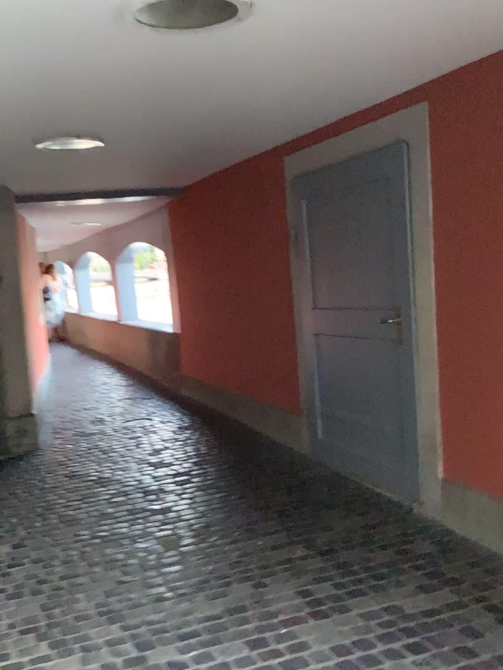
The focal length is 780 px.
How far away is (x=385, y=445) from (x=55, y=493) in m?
2.05

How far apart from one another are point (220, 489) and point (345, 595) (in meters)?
1.60

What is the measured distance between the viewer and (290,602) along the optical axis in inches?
124

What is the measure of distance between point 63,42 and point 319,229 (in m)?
2.62

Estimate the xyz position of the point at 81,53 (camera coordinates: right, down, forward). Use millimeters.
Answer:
(-572, -945, 2643)

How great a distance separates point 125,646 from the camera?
286 cm

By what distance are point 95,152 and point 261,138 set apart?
999mm

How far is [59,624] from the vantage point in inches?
120

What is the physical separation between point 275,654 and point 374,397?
199cm

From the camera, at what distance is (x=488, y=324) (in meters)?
3.47

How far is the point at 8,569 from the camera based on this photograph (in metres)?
3.64

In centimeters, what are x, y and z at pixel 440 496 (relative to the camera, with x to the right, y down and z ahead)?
(97, 83, 401)

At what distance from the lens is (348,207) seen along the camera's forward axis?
4.52m

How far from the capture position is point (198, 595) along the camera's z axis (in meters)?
3.25

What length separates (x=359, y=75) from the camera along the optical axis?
342 cm

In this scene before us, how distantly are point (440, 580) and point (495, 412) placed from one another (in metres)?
0.77

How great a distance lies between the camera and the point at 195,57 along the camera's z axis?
9.38 feet

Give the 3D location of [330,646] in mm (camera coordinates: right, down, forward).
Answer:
(286, 1125, 2771)
